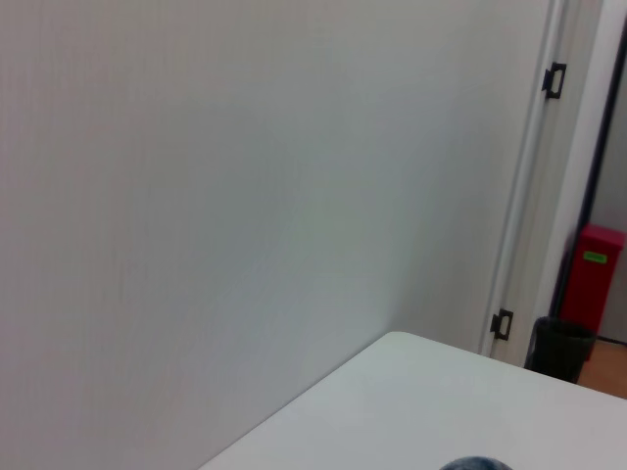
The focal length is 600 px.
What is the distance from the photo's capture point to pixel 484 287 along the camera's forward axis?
1.40 meters

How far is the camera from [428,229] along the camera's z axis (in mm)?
938

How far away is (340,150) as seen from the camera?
62.6 centimetres

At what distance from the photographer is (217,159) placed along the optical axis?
17.98 inches

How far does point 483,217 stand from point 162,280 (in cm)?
91.7

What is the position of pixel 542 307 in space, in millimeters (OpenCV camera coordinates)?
(954, 287, 2440)

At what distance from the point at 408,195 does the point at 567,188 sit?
1.64 meters

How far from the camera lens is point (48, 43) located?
0.31 meters

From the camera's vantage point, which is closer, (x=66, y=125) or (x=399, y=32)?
(x=66, y=125)

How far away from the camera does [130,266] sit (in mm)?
400

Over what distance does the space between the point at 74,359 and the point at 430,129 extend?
60.9 centimetres

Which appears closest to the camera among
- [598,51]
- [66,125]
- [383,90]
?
[66,125]

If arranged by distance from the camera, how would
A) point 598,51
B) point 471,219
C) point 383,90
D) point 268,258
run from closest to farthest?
point 268,258 < point 383,90 < point 471,219 < point 598,51

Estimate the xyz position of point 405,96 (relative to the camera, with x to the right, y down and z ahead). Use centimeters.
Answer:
(12.1, -17.5, 74.0)

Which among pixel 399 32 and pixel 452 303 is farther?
pixel 452 303

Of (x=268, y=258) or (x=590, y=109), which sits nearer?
(x=268, y=258)

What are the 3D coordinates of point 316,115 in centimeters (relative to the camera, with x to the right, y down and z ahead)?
(0.9, -11.7, 56.9)

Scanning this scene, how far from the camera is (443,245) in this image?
1026 millimetres

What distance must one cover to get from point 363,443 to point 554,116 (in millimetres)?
1800

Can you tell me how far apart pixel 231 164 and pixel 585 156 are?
230.9 cm

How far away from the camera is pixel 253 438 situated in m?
0.59

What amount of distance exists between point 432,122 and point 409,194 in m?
0.11

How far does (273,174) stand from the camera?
52.7cm
